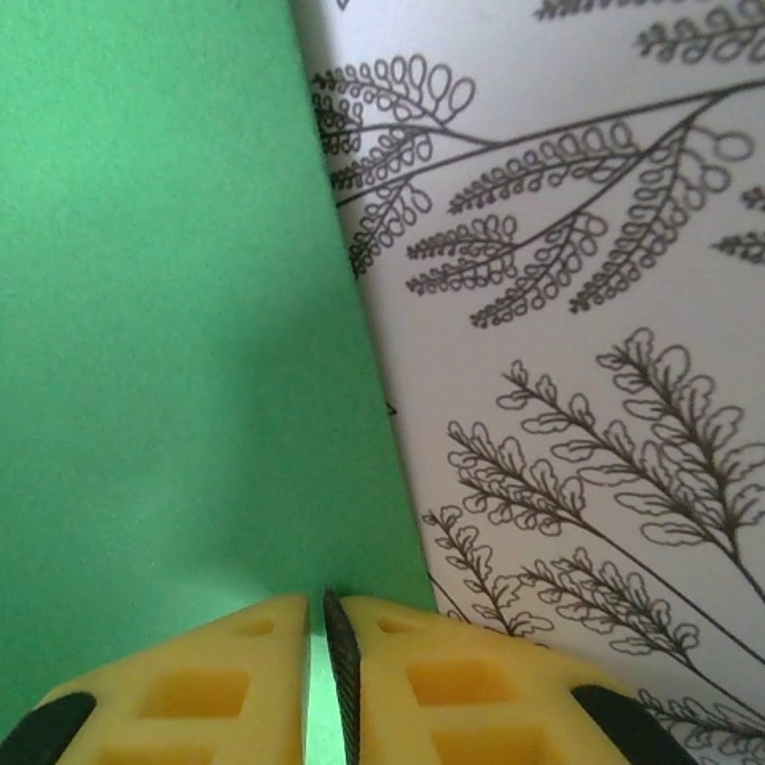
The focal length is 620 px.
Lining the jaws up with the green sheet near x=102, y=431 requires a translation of 3 centimetres to the left and 3 centimetres up.
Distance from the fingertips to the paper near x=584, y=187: 7 centimetres.
